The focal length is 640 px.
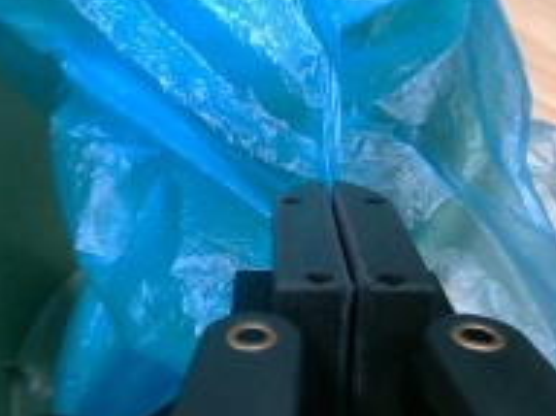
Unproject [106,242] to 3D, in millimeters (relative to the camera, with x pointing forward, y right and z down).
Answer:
(133, -36, 7)

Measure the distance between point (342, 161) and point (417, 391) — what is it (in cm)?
6.6

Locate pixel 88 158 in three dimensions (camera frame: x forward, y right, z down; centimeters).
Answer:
(13.9, -4.2, -1.1)

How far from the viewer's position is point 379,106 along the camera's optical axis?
13.8 centimetres

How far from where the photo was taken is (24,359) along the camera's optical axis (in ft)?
1.050

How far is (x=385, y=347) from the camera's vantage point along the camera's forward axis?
7.7 centimetres

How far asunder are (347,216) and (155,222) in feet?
0.163

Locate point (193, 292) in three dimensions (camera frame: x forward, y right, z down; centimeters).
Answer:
(12.4, -1.7, 1.6)

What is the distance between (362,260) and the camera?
0.271 feet

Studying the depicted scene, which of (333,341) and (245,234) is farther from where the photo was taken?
(245,234)

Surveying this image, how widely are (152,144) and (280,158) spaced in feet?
0.093

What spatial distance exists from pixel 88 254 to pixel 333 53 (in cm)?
6.6

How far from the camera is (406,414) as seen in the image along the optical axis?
0.253 ft

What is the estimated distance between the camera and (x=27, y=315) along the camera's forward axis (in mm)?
327

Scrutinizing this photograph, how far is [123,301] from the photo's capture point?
0.130 metres

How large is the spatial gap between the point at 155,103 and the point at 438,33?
0.065 m

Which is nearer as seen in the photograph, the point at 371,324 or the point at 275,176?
the point at 371,324

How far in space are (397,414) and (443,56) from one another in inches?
3.67

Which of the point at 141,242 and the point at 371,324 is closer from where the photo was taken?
the point at 371,324

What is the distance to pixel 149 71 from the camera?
0.136 meters

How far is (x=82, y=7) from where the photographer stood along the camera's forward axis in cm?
14.1
